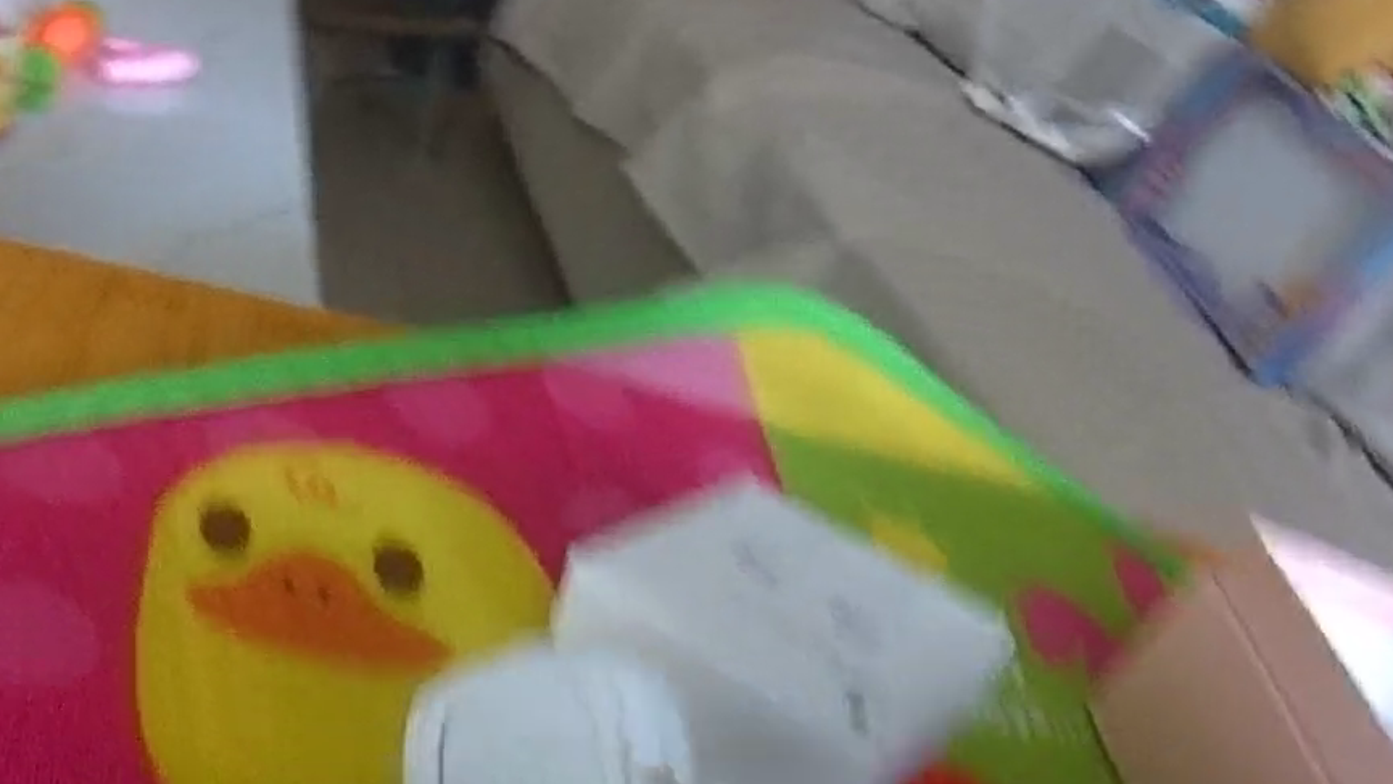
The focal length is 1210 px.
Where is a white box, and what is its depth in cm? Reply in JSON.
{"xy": [817, 668], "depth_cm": 20.9}
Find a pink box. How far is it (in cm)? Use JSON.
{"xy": [1361, 778], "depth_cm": 20.6}
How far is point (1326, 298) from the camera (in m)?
1.01
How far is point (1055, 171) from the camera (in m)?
1.24
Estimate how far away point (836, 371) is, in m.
0.37
